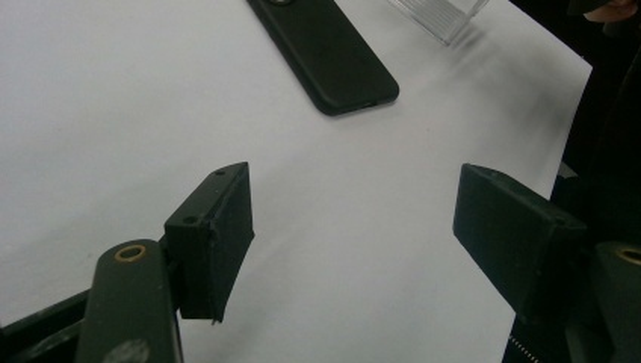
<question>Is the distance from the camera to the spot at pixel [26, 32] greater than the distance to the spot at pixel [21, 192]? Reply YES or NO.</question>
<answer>YES</answer>
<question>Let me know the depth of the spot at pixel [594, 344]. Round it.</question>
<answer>6 cm</answer>
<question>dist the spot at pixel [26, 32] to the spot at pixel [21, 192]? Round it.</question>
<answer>10 cm</answer>
